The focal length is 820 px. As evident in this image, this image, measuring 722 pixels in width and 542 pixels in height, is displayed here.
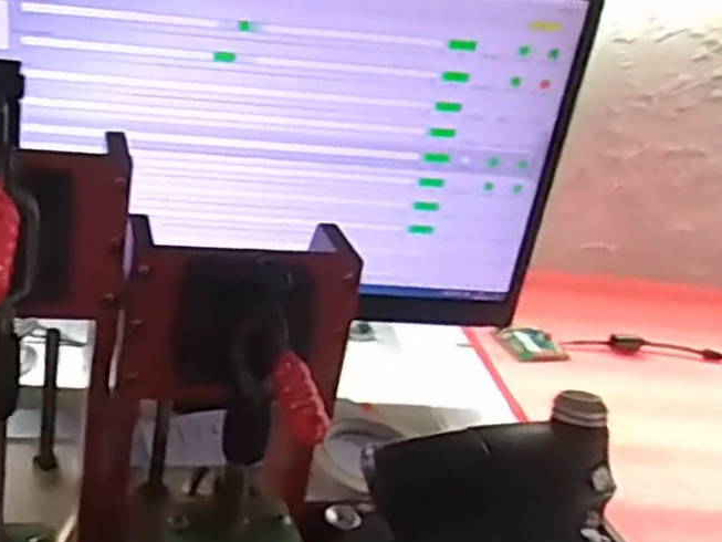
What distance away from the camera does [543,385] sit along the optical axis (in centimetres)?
81.9

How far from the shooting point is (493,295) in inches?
29.42

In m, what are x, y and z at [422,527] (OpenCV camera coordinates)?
(0.030, 0.141, 0.492)

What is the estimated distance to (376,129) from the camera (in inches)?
26.14

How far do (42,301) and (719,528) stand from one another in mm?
538

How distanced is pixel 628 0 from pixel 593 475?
1.996ft

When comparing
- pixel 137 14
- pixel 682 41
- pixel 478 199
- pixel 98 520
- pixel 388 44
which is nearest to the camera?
pixel 98 520

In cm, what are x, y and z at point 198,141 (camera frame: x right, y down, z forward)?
(-13.2, -10.5, 64.4)

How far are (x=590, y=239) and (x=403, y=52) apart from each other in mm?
509

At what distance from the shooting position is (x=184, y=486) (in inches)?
18.16

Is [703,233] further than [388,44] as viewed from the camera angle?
Yes

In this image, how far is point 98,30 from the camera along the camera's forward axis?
57.1 centimetres

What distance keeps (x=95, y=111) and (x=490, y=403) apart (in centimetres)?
43.2

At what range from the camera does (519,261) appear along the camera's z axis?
2.416 feet

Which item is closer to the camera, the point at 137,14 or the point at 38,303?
the point at 38,303

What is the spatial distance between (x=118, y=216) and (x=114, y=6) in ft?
0.956

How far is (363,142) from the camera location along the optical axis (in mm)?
667

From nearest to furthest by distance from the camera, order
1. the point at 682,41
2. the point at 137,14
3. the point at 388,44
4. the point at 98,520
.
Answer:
the point at 98,520
the point at 137,14
the point at 388,44
the point at 682,41

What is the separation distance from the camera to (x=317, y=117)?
2.140ft

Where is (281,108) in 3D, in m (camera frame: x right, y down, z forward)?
(-0.065, -0.129, 0.643)

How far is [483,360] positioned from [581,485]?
1.058 ft

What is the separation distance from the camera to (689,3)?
36.35 inches
